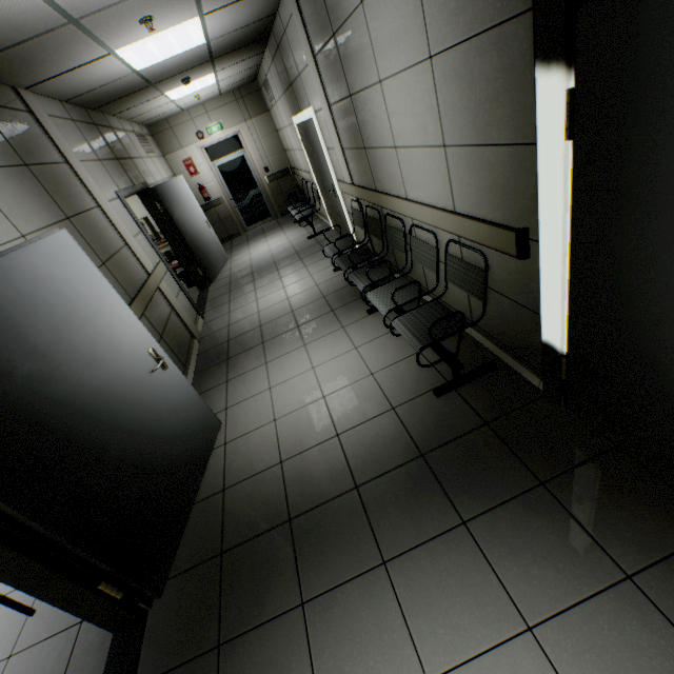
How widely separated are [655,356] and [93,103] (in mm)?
6876

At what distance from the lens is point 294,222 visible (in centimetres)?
908

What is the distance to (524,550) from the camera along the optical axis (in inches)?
67.2

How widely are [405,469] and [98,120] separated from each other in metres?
6.69

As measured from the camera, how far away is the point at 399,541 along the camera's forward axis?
1.94m

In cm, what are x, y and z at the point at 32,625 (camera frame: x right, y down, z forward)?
(-210, 198, 232)

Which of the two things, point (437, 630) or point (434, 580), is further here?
point (434, 580)

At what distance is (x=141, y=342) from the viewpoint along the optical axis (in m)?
2.60

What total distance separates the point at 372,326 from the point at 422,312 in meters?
1.01

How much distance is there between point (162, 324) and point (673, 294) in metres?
4.50

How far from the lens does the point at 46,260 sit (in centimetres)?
205

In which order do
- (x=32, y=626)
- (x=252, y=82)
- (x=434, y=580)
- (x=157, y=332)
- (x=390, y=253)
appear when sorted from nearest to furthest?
(x=434, y=580) < (x=32, y=626) < (x=157, y=332) < (x=390, y=253) < (x=252, y=82)

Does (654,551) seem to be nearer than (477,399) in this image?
Yes

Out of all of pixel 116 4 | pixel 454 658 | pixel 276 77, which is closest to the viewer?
pixel 454 658

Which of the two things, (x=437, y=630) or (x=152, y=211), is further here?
(x=152, y=211)

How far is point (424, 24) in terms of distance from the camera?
192 centimetres

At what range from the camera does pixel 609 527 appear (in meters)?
1.66

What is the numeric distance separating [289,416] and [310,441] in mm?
419

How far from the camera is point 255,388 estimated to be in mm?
3646

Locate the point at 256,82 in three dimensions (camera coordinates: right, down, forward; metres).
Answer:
(-2.08, -6.56, 8.69)

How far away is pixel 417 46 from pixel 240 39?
13.7 ft

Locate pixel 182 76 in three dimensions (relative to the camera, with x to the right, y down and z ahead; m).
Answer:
(-2.48, -4.20, 5.43)

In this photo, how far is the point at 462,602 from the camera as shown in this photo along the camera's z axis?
163 centimetres
